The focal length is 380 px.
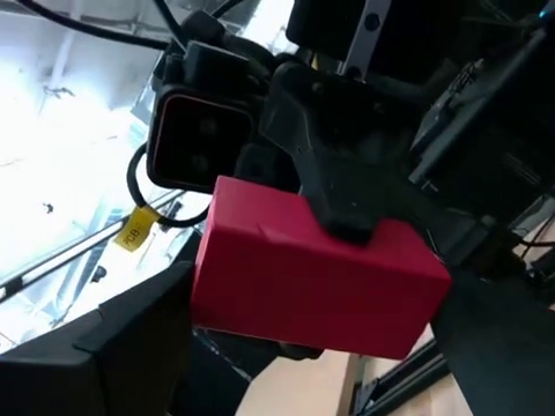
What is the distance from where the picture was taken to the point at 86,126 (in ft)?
11.63

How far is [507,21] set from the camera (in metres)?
0.94

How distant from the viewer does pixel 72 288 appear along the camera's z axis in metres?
4.16

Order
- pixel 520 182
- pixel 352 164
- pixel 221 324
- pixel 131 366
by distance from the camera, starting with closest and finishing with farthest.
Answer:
pixel 131 366, pixel 221 324, pixel 352 164, pixel 520 182

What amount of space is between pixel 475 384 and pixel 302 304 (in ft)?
0.14

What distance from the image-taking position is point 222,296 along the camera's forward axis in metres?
0.09

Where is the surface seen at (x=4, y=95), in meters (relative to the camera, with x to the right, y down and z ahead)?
(-1.986, -0.819, 2.687)

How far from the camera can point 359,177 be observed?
11.2 cm

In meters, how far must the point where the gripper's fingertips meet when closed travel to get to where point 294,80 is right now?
0.08

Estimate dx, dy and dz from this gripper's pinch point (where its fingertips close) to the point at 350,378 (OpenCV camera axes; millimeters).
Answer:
(150, 351, 698)

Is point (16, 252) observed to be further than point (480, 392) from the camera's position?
Yes

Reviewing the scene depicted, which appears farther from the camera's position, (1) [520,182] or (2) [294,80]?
(1) [520,182]

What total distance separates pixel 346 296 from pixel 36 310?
4702 millimetres

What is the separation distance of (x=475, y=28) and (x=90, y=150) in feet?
12.04

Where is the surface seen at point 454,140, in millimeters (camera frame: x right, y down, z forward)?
(475, -181, 1000)

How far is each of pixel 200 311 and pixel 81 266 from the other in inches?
182.85

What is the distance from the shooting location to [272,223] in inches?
3.47

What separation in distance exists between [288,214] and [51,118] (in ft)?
12.16

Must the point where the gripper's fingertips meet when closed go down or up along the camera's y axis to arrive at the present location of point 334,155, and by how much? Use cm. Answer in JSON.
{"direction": "up", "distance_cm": 3.7}

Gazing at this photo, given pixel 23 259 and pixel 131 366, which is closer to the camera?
pixel 131 366

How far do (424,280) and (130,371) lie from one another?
0.07 metres

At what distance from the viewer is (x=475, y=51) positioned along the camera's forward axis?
101.1 cm

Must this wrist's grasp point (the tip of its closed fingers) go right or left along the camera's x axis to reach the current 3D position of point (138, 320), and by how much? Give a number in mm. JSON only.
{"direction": "left", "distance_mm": 36}

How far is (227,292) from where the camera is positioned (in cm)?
8.8

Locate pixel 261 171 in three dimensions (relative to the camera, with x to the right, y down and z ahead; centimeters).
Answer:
(-0.8, -1.8, 18.8)

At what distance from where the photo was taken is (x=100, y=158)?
3.90 metres

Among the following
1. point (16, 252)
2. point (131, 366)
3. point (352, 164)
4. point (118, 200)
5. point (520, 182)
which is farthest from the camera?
point (118, 200)
